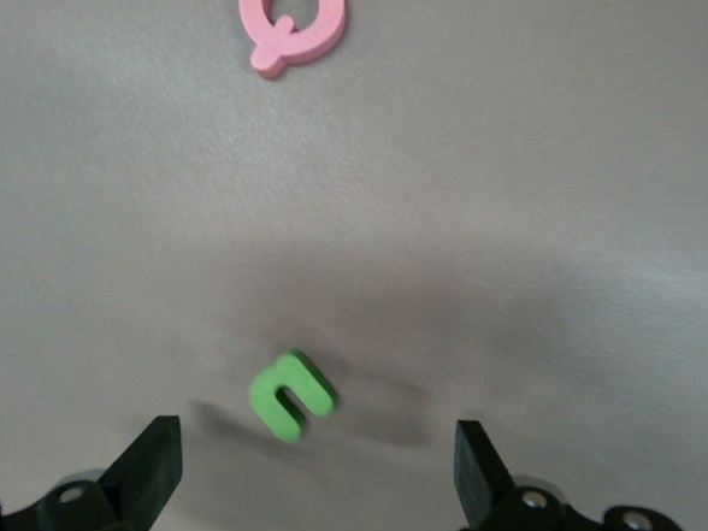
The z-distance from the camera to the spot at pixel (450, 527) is 0.166 meters.
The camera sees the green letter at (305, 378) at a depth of 0.154 meters.
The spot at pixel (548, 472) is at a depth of 0.163 meters.
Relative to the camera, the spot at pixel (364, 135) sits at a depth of 0.153 meters.
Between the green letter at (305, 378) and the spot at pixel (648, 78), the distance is 0.148 meters.
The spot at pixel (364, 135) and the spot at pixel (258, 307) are 0.068 meters apart.
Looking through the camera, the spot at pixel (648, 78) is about 0.150 meters away.
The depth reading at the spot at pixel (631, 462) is 0.162 meters.
